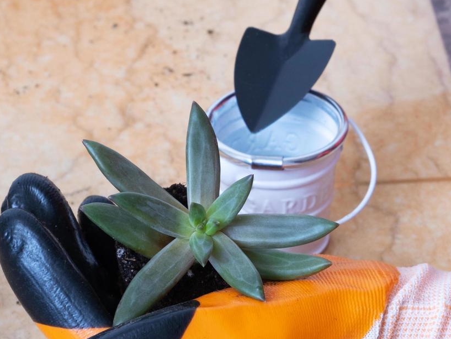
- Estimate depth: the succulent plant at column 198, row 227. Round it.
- 43 centimetres
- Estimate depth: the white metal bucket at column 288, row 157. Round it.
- 49 centimetres
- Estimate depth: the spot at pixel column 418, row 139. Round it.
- 63 centimetres
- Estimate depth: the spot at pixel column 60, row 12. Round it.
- 70 centimetres
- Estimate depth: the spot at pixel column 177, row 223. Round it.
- 43 centimetres
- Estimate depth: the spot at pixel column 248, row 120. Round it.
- 51 centimetres
